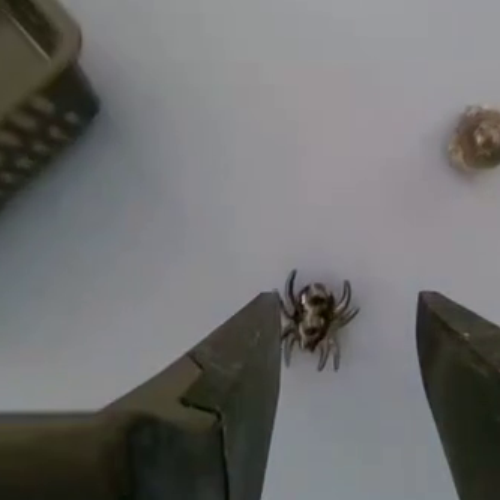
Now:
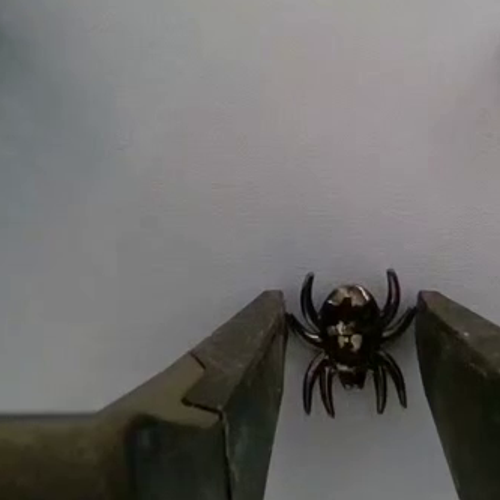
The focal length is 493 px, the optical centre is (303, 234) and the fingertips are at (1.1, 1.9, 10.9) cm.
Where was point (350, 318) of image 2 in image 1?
[316, 306]
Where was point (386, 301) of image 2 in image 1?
[341, 297]
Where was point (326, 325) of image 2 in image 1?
[299, 307]
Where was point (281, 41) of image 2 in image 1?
[292, 126]
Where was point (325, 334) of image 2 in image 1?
[297, 313]
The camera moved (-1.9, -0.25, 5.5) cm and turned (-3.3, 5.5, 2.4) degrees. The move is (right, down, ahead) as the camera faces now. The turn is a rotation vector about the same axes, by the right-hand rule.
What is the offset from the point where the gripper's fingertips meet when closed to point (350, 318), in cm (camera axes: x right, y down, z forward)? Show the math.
Match in image 1: (316, 306)
Lens distortion: small
Corrected for the turn = (316, 306) rotated by (3.3, -5.5, -2.4) degrees = (271, 278)
Disparity in x = 271 − 350 = -79 px
Pixels from centre = 271 − 303 = -32 px
Depth = (focal length × move right − pixels from centre × move ahead) / disparity = (493 × (-1.9) − (-32) × 5.5) / (-79) = (-936.7 − (-176)) / (-79) = -760.7 / (-79) = 9.6 cm
Right of the camera = (x − centre x) × depth / focal length = (350 − 303) × 9.6 / 493 = 0.9 cm
Down from the camera = (y − centre y) × depth / focal length = (318 − 234) × 9.6 / 493 = 1.6 cm
From the fingertips = (right, down, depth) − fingertips = (0.9, 1.6, 9.6) − (1.1, 1.9, 10.9) = (-0.2, -0.3, -1.3) cm
Would the fingertips close on that exact spot? yes
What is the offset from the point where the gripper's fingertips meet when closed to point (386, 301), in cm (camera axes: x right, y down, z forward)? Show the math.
Match in image 1: (341, 297)
Lens distortion: small
Corrected for the turn = (341, 297) rotated by (3.3, -5.5, -2.4) degrees = (296, 268)
Disparity in x = 296 − 386 = -90 px
Pixels from centre = 296 − 303 = -7 px
Depth = (focal length × move right − pixels from centre × move ahead) / disparity = (493 × (-1.9) − (-7) × 5.5) / (-90) = (-936.7 − (-38.5)) / (-90) = -898.2 / (-90) = 10.0 cm
Right of the camera = (x − centre x) × depth / focal length = (386 − 303) × 10.0 / 493 = 1.7 cm
Down from the camera = (y − centre y) × depth / focal length = (301 − 234) × 10.0 / 493 = 1.4 cm
From the fingertips = (right, down, depth) − fingertips = (1.7, 1.4, 10.0) − (1.1, 1.9, 10.9) = (0.6, -0.5, -0.9) cm
Would the fingertips close on that exact spot? yes
